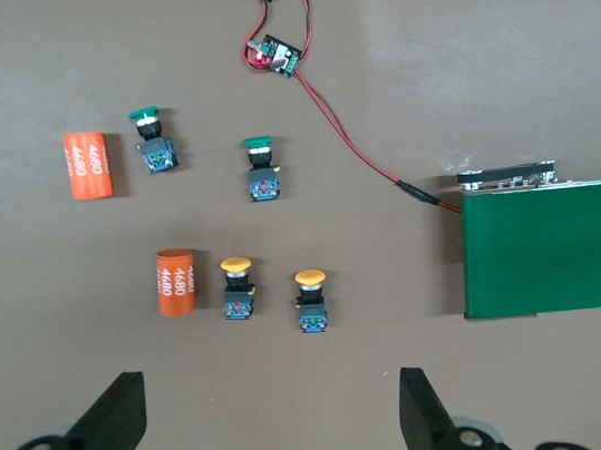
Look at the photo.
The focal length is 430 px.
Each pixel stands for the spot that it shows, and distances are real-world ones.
[request] How distant is pixel 507,413 from pixel 569,164?
[reply] 36 cm
[request] In terms of distance to the camera, which is greater: pixel 102,439 or pixel 360,178?
[reply] pixel 360,178
[request] From where this photo was taken, how far away is pixel 88,82?
[reply] 55 cm
[request] Pixel 360,178 to pixel 376,101, how far?
[reply] 10 cm
[request] Between pixel 30,176 and pixel 102,439, how far is it?
[reply] 56 cm
